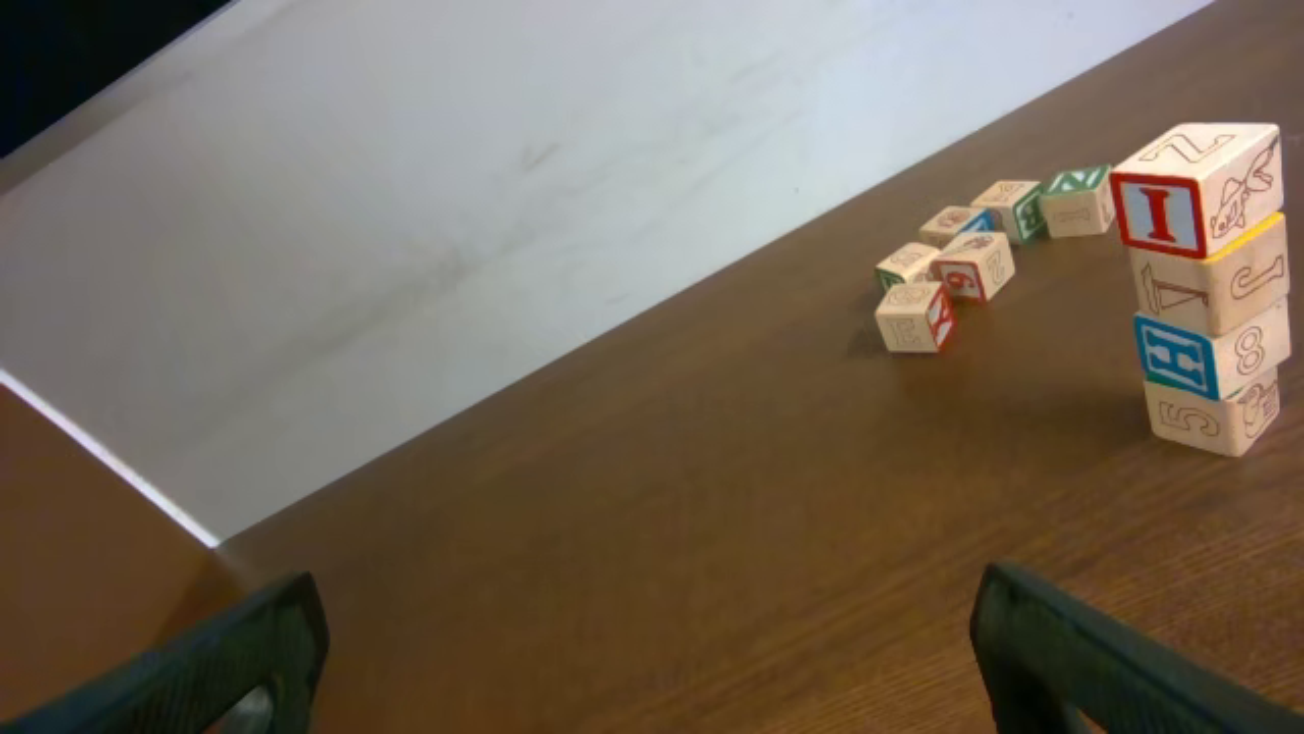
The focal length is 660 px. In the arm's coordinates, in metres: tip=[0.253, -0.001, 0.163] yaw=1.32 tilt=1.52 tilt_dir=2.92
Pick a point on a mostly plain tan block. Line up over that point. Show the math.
Mostly plain tan block: at (1219, 280)
Where the gripper would land: below the picture
Gap right in the picture ≈ 0.160 m
Gap up in the picture ≈ 0.132 m
Picture right, in the arm's axes = (cos(yaw), sin(yaw)) = (cos(1.32), sin(1.32)) = (0.248, 0.969)
Picture up, in the arm's axes = (-sin(yaw), cos(yaw)) = (-0.969, 0.248)
Move = gap right * picture right + gap up * picture up = 0.160 * (0.248, 0.969) + 0.132 * (-0.969, 0.248) = (-0.088, 0.188) m
Goal = tip + move = (0.253, -0.001) + (-0.088, 0.188) = (0.165, 0.187) m
Distance to move = sqrt((-0.088)^2 + 0.188^2) = 0.208 m
Lined up already (within 0.02 m)? 0.208 >= 0.02, so no
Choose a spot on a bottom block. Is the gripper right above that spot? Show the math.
Bottom block: at (1223, 412)
Where the gripper would land: below the picture
Gap right in the picture ≈ 0.159 m
Gap up in the picture ≈ 0.136 m
Picture right, in the arm's axes = (cos(yaw), sin(yaw)) = (cos(1.32), sin(1.32)) = (0.248, 0.969)
Picture up, in the arm's axes = (-sin(yaw), cos(yaw)) = (-0.969, 0.248)
Move = gap right * picture right + gap up * picture up = 0.159 * (0.248, 0.969) + 0.136 * (-0.969, 0.248) = (-0.092, 0.188) m
Goal = tip + move = (0.253, -0.001) + (-0.092, 0.188) = (0.161, 0.187) m
Distance to move = sqrt((-0.092)^2 + 0.188^2) = 0.209 m
Lined up (within 0.02 m)? 0.209 >= 0.02, so no
